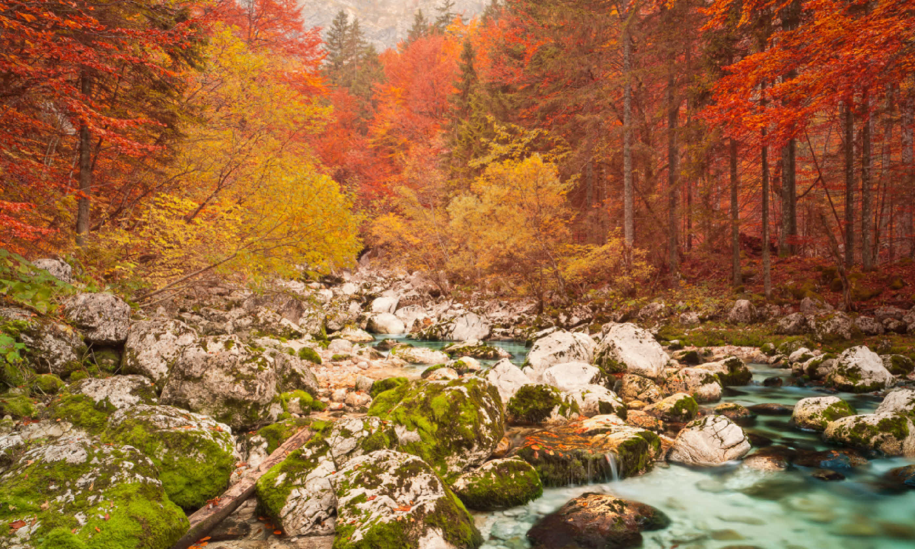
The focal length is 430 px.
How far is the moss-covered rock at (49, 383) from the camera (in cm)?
580.9
